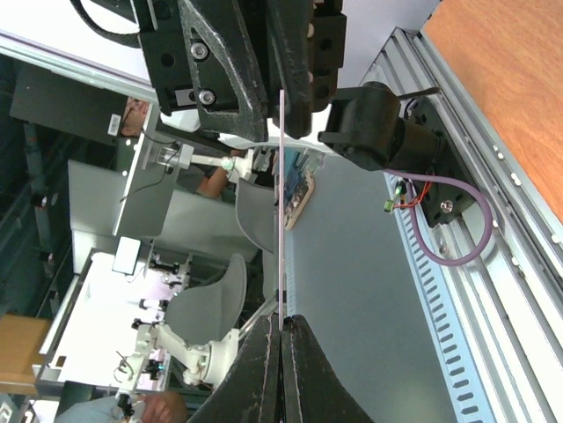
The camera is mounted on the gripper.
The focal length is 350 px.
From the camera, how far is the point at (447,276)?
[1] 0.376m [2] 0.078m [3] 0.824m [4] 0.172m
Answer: [1] 0.376m
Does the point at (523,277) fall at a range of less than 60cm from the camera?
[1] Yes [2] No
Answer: [1] Yes
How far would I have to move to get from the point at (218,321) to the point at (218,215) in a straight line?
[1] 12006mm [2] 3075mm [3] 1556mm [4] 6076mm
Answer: [3] 1556mm
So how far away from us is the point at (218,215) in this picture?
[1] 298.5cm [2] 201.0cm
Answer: [1] 298.5cm
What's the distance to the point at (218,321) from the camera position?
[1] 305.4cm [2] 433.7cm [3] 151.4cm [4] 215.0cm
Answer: [3] 151.4cm
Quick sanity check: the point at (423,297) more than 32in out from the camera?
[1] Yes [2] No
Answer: [2] No
